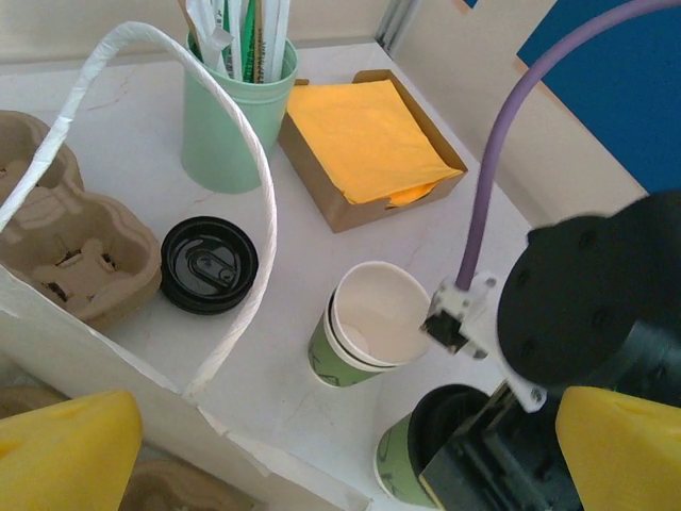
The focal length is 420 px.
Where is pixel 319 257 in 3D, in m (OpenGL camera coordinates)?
(-0.025, -0.003, -0.488)

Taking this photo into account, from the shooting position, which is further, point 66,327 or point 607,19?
point 607,19

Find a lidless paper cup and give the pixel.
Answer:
(367, 319)

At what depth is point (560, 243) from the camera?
0.138m

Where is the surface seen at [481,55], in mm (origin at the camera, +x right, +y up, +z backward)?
(236, 334, -697)

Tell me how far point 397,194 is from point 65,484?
47.8 centimetres

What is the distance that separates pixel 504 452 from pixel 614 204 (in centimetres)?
55.6

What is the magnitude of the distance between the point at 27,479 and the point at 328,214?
1.492ft

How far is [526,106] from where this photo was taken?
667 mm

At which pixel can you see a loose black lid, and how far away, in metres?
(209, 264), 0.402 metres

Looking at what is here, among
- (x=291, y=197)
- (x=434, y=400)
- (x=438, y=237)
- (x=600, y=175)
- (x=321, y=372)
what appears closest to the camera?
(x=434, y=400)

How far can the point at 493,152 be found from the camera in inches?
7.30

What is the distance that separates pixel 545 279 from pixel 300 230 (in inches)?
14.95

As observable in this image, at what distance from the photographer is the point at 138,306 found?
342 millimetres

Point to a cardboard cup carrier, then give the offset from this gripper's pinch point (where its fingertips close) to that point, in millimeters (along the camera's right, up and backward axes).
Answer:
[63, 235], offset (-230, 51, -248)

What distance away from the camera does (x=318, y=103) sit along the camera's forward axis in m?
0.557

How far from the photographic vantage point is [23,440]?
0.070 meters

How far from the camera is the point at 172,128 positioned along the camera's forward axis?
1.679 feet

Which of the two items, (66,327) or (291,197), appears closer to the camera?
(66,327)

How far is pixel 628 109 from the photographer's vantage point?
1.837 feet

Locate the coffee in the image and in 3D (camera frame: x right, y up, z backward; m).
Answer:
(396,462), at (0.043, -0.162, -0.325)
